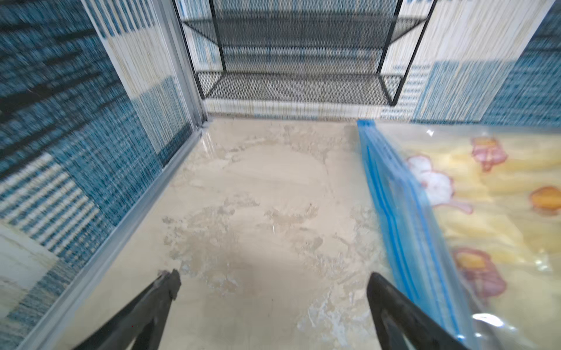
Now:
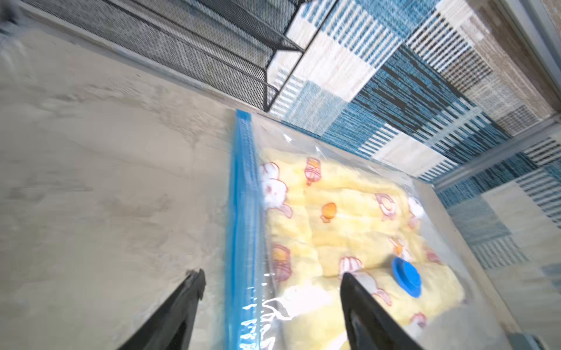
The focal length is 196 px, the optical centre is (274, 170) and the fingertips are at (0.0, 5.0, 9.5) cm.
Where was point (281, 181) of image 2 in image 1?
[439, 172]
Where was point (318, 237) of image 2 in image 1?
[538, 238]
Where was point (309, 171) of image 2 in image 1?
[481, 154]
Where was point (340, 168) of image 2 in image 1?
[542, 140]
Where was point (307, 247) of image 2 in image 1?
[521, 252]
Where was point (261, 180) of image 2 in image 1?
[410, 173]
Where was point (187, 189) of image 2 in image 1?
[328, 198]
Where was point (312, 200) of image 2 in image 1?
[504, 189]
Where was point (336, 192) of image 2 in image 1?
[550, 172]
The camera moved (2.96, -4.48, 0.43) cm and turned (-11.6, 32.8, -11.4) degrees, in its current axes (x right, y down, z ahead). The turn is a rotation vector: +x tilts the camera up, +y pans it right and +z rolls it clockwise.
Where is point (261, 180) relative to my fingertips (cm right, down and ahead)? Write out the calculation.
Match in image 1: (410, 173)
Lens distortion: small
Corrected for the turn = (410, 173) rotated by (11.6, -32.8, 11.4) degrees = (282, 147)
Parallax in y = 147 - 180 = -33 px
Pixels from centre = 147 - 170 = -23 px
Depth = (focal length * move down - pixels from centre * move ahead) / parallax = (196 * (-4.48) - (-23) * 0.43) / (-33) = (-878.08 - (-9.89)) / (-33) = -868.19 / (-33) = 26.3 cm
Right of the camera = (x - centre x) * depth / focal length = (261 - 274) * 26.3 / 196 = -1.7 cm
Down from the camera = (y - centre y) * depth / focal length = (180 - 170) * 26.3 / 196 = 1.3 cm
From the fingertips = (right, down, depth) - fingertips = (-1.7, 1.3, 26.3) - (0.0, 5.0, 9.5) = (-1.7, -3.7, 16.8) cm
If I closed now, would that point be between the fingertips? no
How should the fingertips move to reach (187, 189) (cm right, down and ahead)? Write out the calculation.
Match in image 1: (328, 198)
Lens distortion: small
Corrected for the turn = (328, 198) rotated by (11.6, -32.8, 11.4) degrees = (210, 156)
Parallax in y = 156 - 189 = -33 px
Pixels from centre = 156 - 170 = -14 px
Depth = (focal length * move down - pixels from centre * move ahead) / parallax = (196 * (-4.48) - (-14) * 0.43) / (-33) = (-878.08 - (-6.02)) / (-33) = -872.06 / (-33) = 26.4 cm
Right of the camera ~ -11.6 cm
Down from the camera ~ 2.3 cm
From the fingertips = (right, down, depth) - fingertips = (-11.6, 2.3, 26.4) - (0.0, 5.0, 9.5) = (-11.6, -2.7, 16.9) cm
If I closed now, would that point be between the fingertips? no
